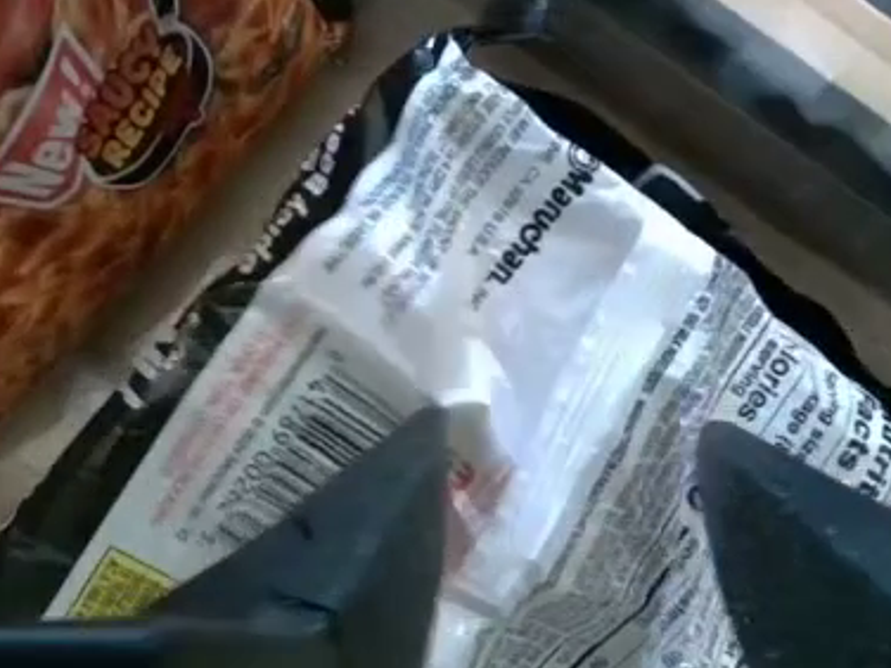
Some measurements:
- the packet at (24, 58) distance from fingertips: 3 inches.
